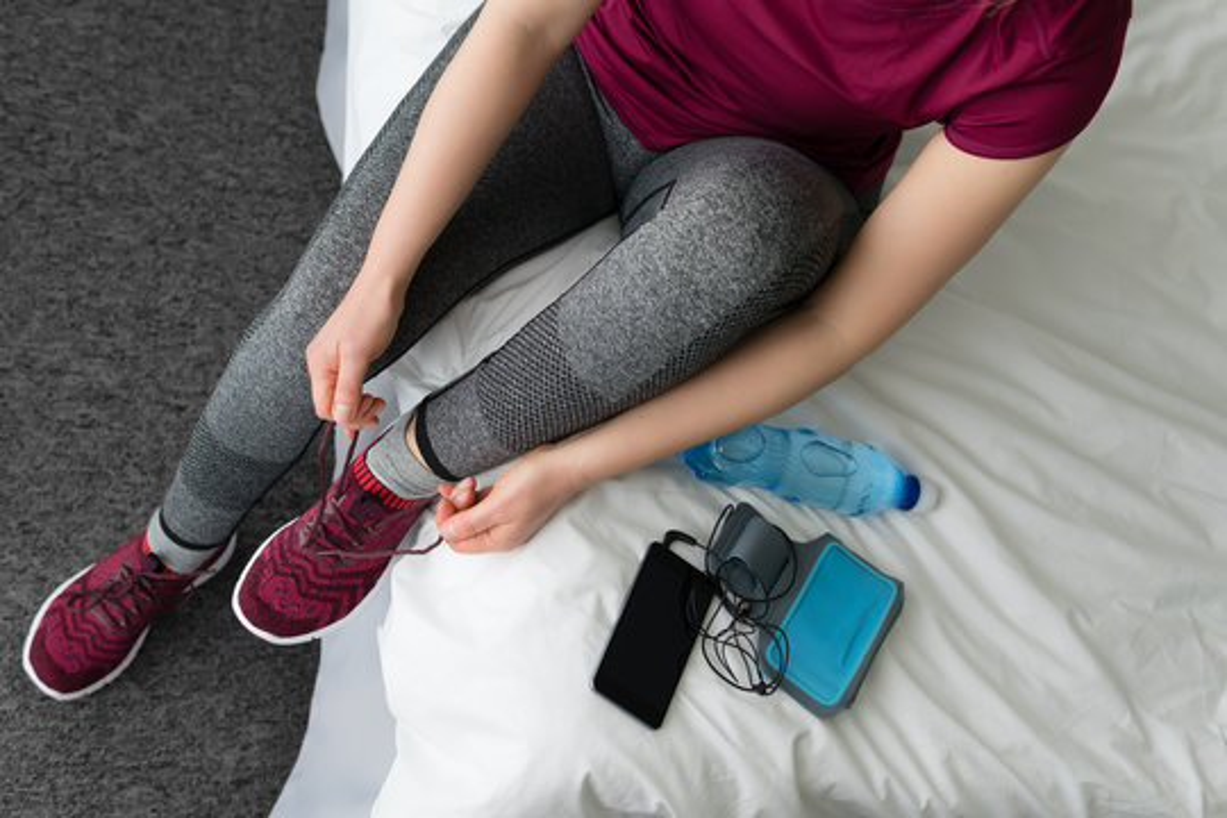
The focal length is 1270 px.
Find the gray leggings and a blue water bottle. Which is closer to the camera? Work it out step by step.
Gray leggings: at (585, 339), depth ≈ 88.7 cm
Blue water bottle: at (812, 471), depth ≈ 102.8 cm
Comparison: 88.7 < 102.8
Closer: gray leggings
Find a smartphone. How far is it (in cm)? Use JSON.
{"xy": [653, 635], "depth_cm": 92.6}
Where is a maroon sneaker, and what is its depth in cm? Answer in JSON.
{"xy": [105, 619], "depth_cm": 114.6}
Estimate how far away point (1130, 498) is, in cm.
106.4
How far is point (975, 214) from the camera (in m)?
0.888
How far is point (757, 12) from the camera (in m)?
0.916
